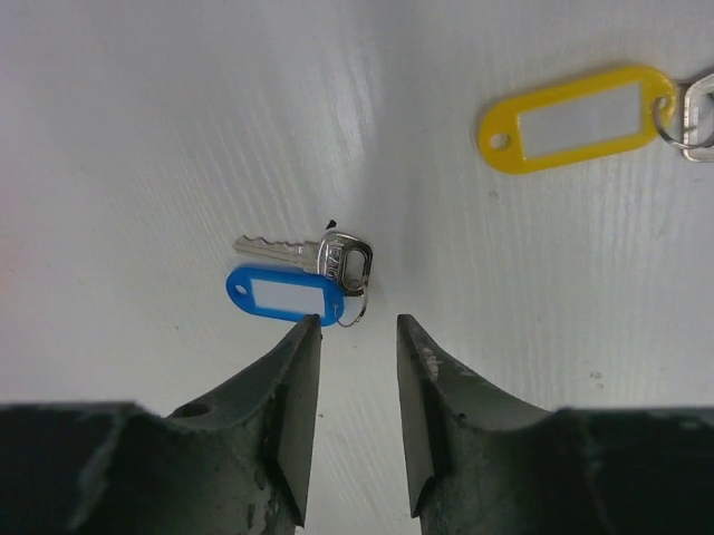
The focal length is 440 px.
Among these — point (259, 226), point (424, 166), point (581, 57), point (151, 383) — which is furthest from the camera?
point (151, 383)

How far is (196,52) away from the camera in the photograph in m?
0.132

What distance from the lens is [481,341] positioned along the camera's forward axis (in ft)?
0.533

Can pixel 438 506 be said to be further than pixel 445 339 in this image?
No

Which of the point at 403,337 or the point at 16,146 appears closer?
the point at 403,337

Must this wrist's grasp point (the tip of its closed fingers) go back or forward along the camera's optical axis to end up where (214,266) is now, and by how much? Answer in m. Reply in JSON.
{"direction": "forward", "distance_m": 0.022}

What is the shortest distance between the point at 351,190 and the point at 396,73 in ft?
0.126

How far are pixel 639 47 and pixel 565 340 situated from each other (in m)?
0.094

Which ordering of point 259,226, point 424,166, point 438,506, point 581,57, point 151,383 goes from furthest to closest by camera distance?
1. point 151,383
2. point 259,226
3. point 424,166
4. point 581,57
5. point 438,506

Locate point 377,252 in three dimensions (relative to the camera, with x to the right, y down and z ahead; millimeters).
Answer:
(5, -5, 153)

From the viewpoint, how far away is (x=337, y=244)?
15.4cm

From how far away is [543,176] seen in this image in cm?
12.9

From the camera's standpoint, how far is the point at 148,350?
0.667ft

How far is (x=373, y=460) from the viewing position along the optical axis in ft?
0.684

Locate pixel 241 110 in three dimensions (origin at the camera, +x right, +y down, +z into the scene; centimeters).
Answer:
(-3.9, -5.0, 13.8)

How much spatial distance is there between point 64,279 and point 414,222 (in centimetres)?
15.9

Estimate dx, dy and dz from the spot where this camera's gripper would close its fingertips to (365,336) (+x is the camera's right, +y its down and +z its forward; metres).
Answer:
(0.003, 0.008, 0.023)

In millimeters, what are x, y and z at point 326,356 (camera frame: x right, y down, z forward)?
(-16, 37, 182)

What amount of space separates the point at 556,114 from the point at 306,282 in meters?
0.098

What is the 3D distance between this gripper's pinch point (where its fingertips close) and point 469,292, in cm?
4.1

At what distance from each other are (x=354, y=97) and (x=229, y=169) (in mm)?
51

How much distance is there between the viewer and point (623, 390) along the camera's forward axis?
0.525ft

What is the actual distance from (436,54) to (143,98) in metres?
0.096

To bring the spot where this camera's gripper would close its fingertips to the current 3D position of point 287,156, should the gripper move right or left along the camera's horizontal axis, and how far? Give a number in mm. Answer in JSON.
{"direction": "left", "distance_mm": 23}

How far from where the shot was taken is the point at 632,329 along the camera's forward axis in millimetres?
147

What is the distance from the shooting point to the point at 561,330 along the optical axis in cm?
15.3

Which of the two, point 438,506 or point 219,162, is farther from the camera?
point 219,162
